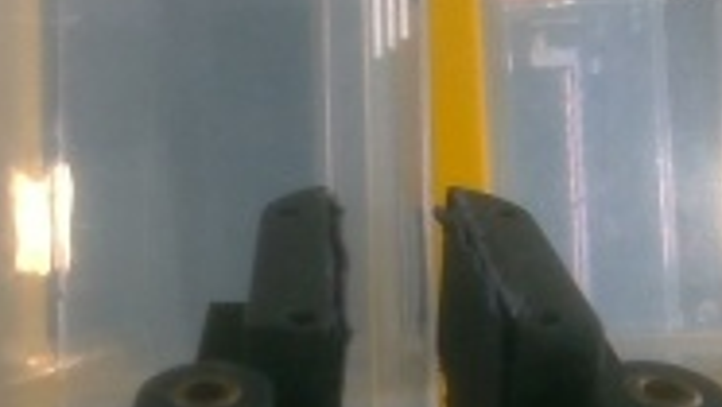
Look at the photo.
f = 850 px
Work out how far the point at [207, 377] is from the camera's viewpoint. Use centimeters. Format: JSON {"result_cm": 7.1}
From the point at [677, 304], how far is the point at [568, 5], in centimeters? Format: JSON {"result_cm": 6.7}
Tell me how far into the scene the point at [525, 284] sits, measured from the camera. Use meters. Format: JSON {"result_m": 0.078}
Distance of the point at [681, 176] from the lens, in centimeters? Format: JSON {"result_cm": 18.1}
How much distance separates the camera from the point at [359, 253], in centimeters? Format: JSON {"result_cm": 9.3}
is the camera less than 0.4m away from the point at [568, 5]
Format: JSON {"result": true}
